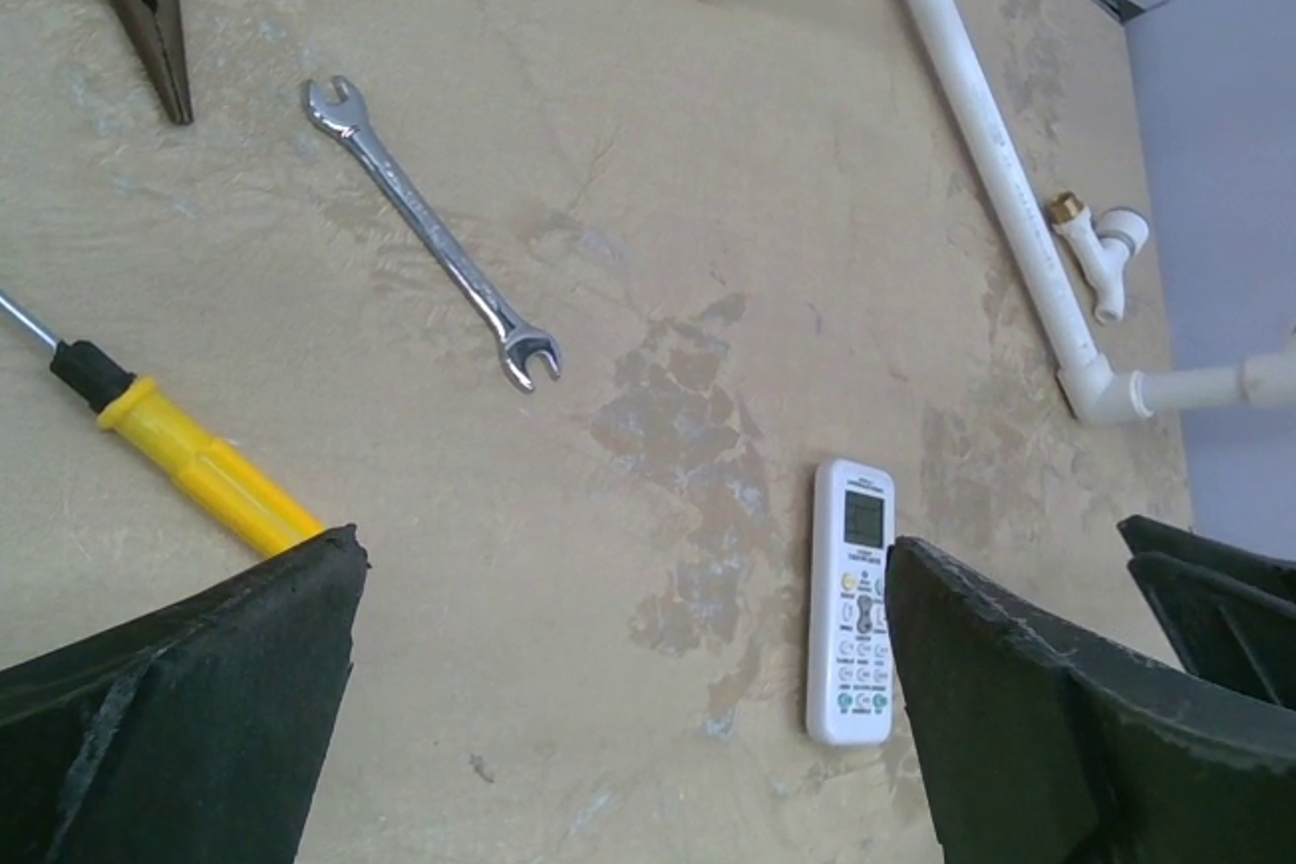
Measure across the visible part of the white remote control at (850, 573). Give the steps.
True size ≈ 13.0 cm
Endpoints: (850, 461), (850, 743)
Apparent size = 743 - 461 = 282 px
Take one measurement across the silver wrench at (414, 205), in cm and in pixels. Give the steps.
True size ≈ 11.4 cm
Endpoints: (334, 101), (530, 356)
Apparent size = sqrt((530 - 334)^2 + (356 - 101)^2) = 322 px
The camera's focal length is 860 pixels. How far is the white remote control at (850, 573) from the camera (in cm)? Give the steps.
Distance from the camera = focal length * true size / apparent size = 860 * 13.0 / 282 = 39.6 cm
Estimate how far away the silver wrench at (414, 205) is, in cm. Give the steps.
Distance from the camera = focal length * true size / apparent size = 860 * 11.4 / 322 = 30.4 cm
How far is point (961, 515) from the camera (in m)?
0.506
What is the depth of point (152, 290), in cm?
25.6
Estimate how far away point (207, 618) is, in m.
0.101
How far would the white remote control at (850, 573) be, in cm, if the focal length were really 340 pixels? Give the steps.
Distance from the camera = focal length * true size / apparent size = 340 * 13.0 / 282 = 15.7 cm
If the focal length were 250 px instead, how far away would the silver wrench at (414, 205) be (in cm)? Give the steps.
Distance from the camera = focal length * true size / apparent size = 250 * 11.4 / 322 = 8.9 cm
